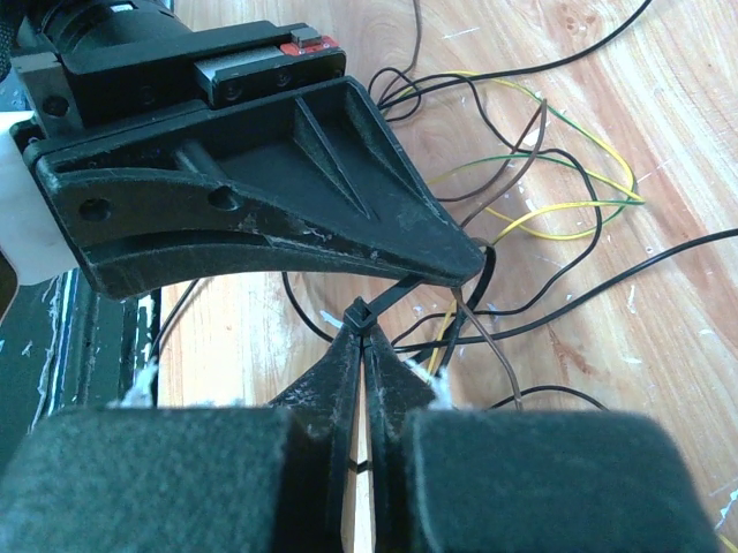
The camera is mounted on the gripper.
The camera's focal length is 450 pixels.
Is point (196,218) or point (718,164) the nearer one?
point (196,218)
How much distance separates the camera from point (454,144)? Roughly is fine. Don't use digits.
twenty-five centimetres
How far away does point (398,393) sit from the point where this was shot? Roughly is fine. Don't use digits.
nine centimetres
